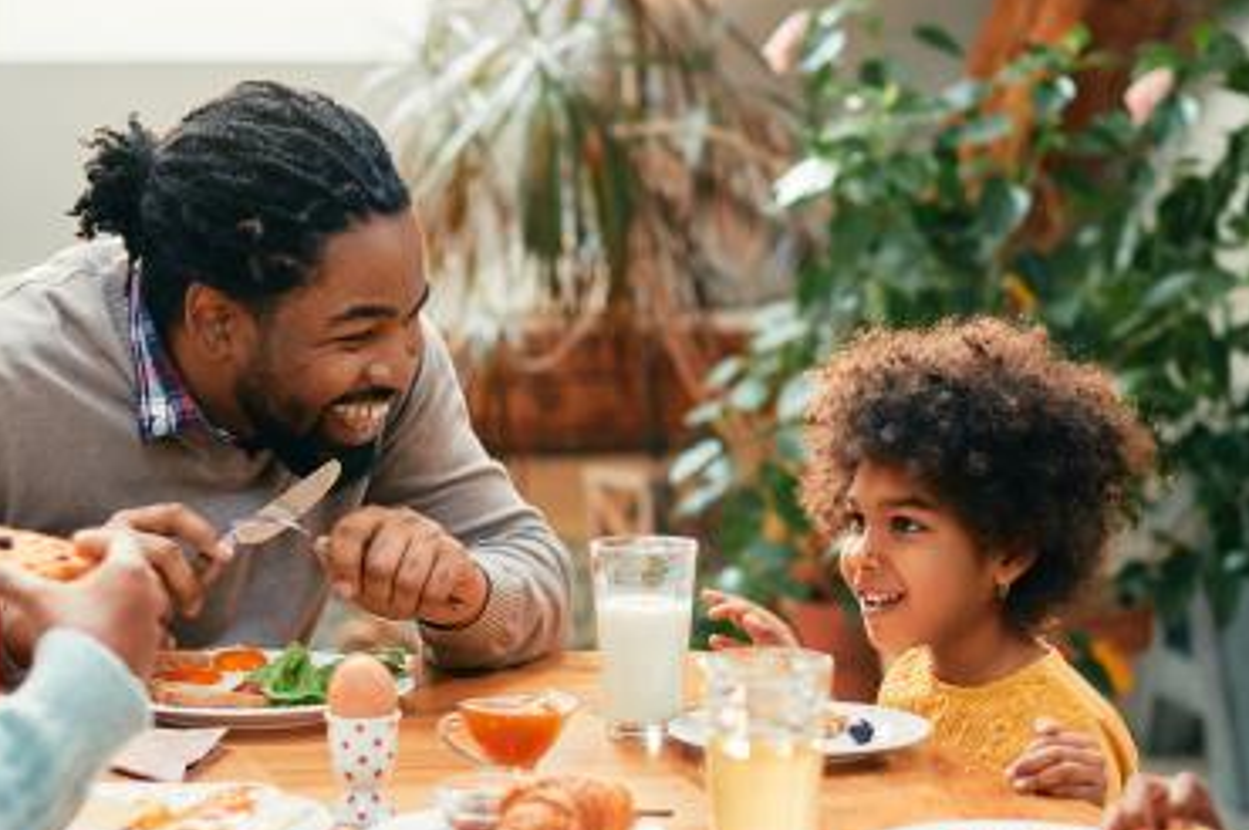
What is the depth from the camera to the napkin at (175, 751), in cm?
214.8
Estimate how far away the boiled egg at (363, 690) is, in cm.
196.2
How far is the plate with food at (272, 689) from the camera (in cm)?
234.4
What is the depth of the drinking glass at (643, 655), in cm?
225.2
